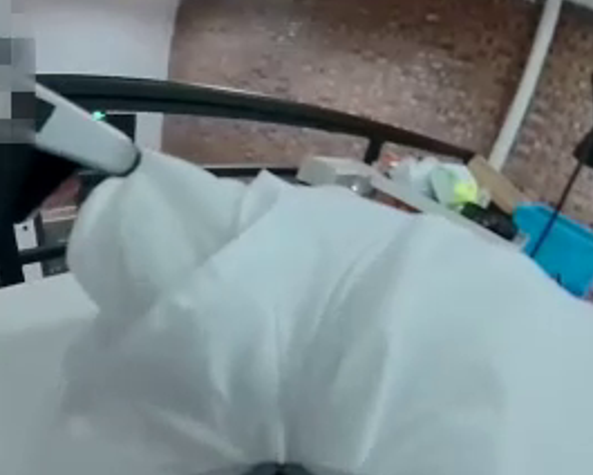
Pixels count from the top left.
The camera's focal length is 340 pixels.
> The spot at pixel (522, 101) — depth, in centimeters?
222.6 cm.
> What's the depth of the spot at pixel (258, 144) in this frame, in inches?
Looks like 171.5 in.
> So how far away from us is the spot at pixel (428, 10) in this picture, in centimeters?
About 271.6 cm from the camera.
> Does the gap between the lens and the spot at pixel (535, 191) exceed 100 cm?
yes
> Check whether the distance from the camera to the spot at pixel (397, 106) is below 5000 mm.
yes
